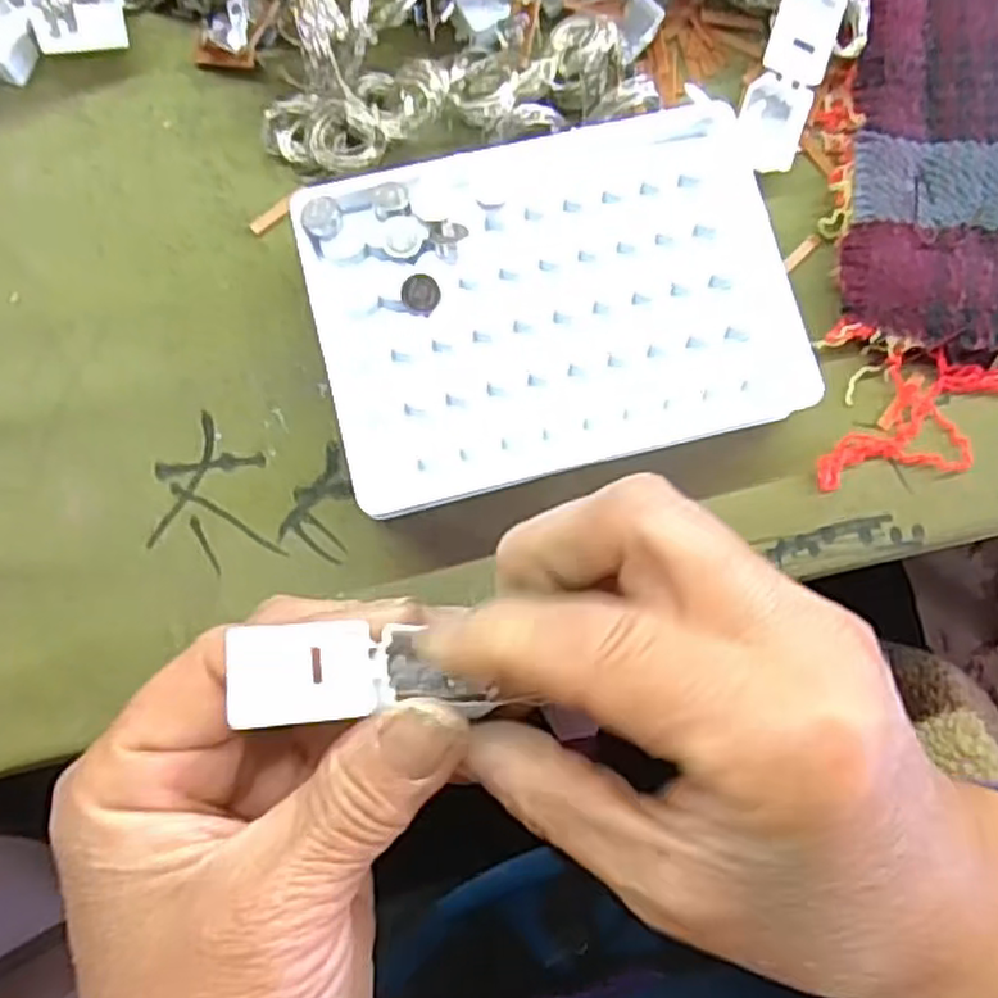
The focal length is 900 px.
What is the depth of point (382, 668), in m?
0.180
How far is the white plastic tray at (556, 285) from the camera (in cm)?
25.6
